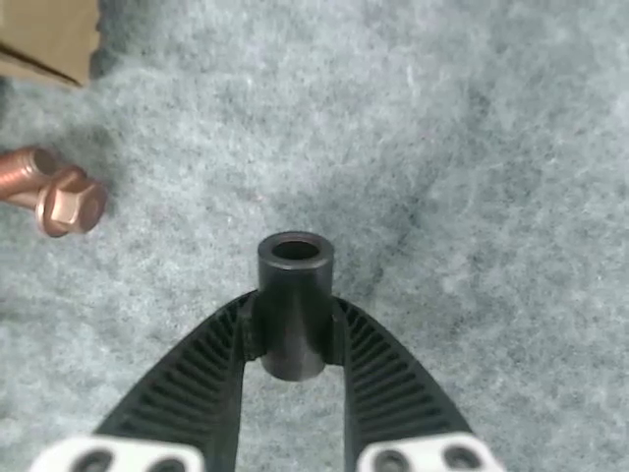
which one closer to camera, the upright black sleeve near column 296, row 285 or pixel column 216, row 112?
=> upright black sleeve near column 296, row 285
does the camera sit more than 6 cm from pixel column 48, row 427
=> yes
